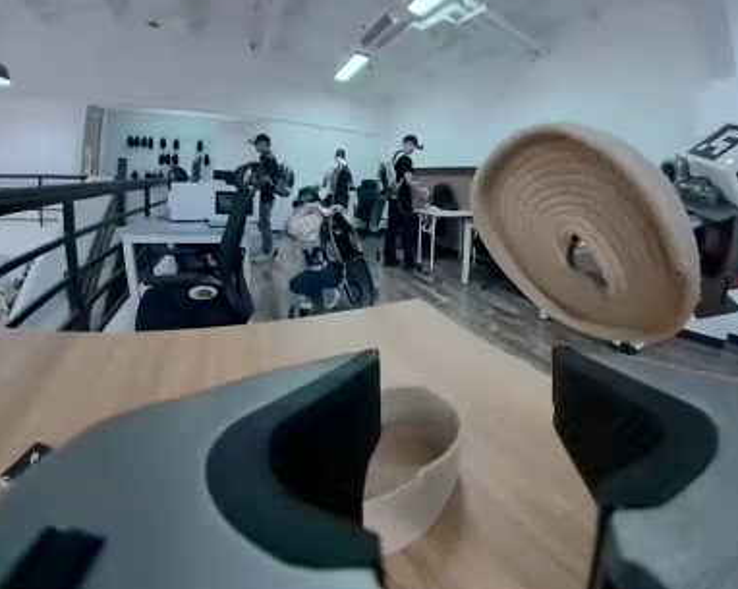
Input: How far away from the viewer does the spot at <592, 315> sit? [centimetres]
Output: approx. 18.3 centimetres
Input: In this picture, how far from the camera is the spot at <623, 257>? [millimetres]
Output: approx. 129 millimetres
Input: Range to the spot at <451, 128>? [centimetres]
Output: approx. 380.4 centimetres
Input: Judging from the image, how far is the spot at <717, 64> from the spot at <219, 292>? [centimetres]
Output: approx. 384.4 centimetres
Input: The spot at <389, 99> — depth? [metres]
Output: approx. 4.979 metres
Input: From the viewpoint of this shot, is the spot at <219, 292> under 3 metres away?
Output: yes
